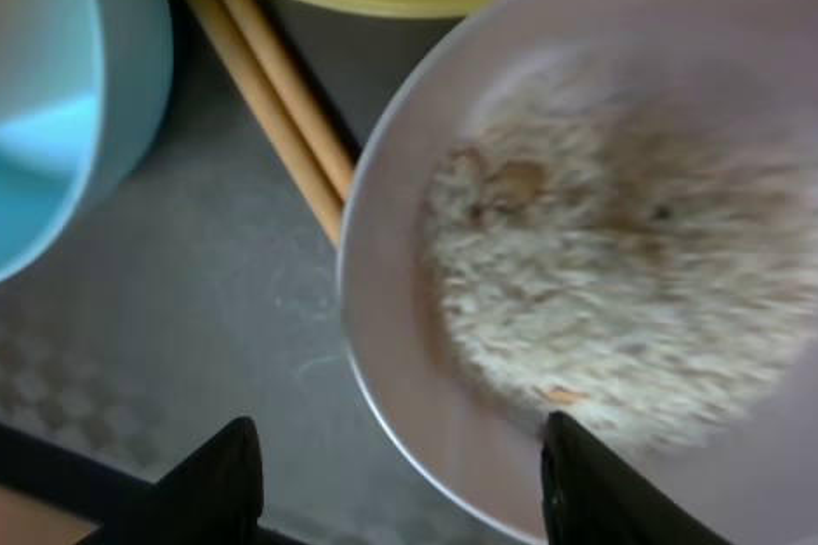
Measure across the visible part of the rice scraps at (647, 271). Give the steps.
Real span ≈ 10.6 cm
Edge pixels: (432, 175), (807, 342)
Span in the image = √((807 - 432)² + (342 - 175)²) = 411 px
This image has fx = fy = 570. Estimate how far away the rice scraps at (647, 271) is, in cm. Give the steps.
Depth = focal length × real span / span in the image = 570 × 10.6 / 411 = 14.7 cm
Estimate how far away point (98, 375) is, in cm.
19.0
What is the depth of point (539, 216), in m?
0.145
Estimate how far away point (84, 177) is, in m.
0.112
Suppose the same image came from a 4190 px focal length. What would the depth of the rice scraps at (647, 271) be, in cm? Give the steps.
Depth = focal length × real span / span in the image = 4190 × 10.6 / 411 = 108.1 cm
